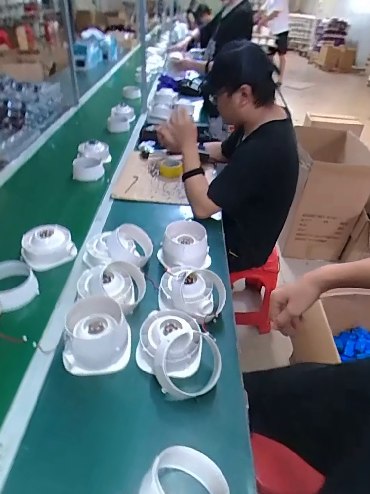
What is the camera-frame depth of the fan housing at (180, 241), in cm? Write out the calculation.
Opposite edges: (158, 251), (208, 251)
Physical span across the view ≈ 14.3 cm
Apparent span = 208 - 158 = 50 px
Focal length ≈ 320 px
Distance = focal length * physical span / apparent span = 320 * 14.3 / 50 = 91.5 cm
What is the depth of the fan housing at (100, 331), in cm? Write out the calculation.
Opposite edges: (95, 296), (95, 376)
Physical span across the view ≈ 16.6 cm
Apparent span = 376 - 296 = 80 px
Distance = focal length * physical span / apparent span = 320 * 16.6 / 80 = 66.4 cm
